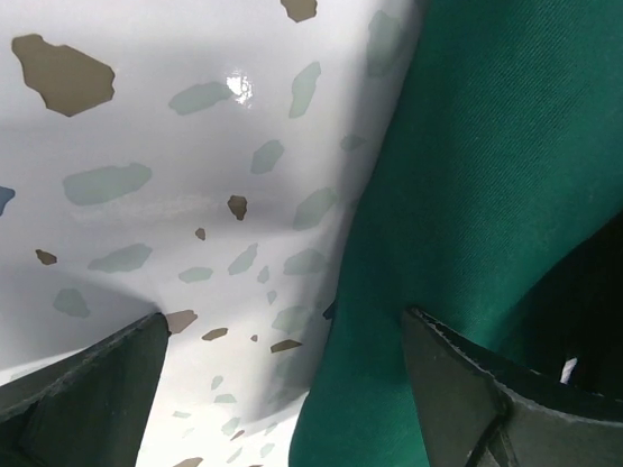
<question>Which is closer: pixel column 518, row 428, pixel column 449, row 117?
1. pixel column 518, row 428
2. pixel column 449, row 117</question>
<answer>1. pixel column 518, row 428</answer>
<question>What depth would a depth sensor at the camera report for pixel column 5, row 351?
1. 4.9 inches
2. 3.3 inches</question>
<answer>1. 4.9 inches</answer>
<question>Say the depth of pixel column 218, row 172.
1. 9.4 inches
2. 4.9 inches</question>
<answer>2. 4.9 inches</answer>
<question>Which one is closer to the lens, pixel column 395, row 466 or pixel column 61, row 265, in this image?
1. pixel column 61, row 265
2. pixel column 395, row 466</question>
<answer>1. pixel column 61, row 265</answer>
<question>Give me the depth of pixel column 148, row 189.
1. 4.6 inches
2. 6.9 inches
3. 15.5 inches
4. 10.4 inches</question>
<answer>1. 4.6 inches</answer>
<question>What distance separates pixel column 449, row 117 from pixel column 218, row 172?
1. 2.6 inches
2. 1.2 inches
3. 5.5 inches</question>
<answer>1. 2.6 inches</answer>
